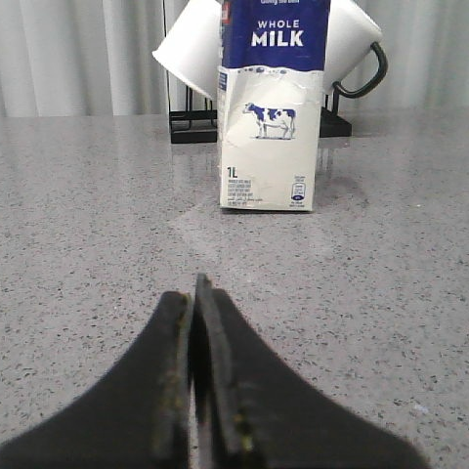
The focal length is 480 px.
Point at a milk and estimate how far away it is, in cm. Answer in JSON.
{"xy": [272, 38], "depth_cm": 33.3}
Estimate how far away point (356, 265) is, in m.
0.30
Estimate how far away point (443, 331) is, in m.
0.24
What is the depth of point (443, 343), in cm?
23.5
